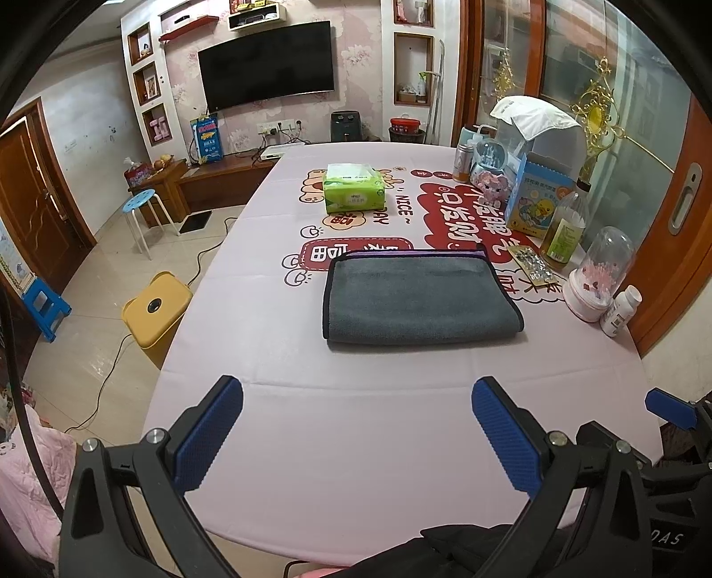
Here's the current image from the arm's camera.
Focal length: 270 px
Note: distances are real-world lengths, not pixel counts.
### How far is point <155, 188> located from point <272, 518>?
Roughly 2.566m

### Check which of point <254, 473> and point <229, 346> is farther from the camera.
Point <229, 346>

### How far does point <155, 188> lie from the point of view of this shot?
Roughly 1.770m

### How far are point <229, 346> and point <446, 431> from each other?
Roughly 0.328m

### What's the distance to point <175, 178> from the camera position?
Roughly 1.871m

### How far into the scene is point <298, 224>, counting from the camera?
Roughly 0.578m

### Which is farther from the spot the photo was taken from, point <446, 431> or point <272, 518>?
Point <446, 431>

